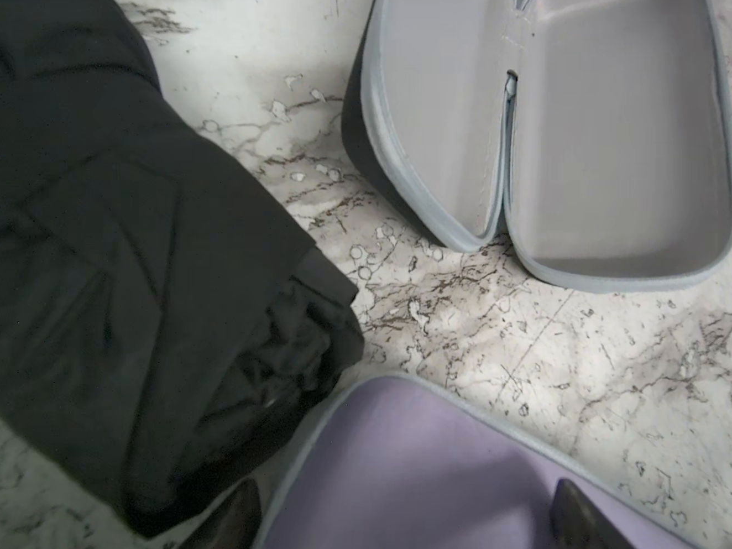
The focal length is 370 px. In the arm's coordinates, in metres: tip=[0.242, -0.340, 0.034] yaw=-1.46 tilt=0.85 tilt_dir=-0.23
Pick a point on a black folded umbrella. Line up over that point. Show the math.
Black folded umbrella: pixel (85, 238)
Where the gripper would land: (368, 482)
Error right in the image ≈ -0.071 m
Error up in the image ≈ 0.049 m
Image right, in the arm's axes = (cos(yaw), sin(yaw)) = (cos(-1.46), sin(-1.46)) = (0.111, -0.994)
Image up, in the arm's axes = (-sin(yaw), cos(yaw)) = (0.994, 0.111)
Move = error right * image right + error up * image up = -0.071 * (0.111, -0.994) + 0.049 * (0.994, 0.111) = (0.041, 0.076) m
Goal = tip + move = (0.242, -0.340) + (0.041, 0.076) = (0.283, -0.264) m
Length of the move = sqrt(0.041^2 + 0.076^2) = 0.086 m
Lined up already (within 0.02 m)? 0.086 >= 0.02, so no
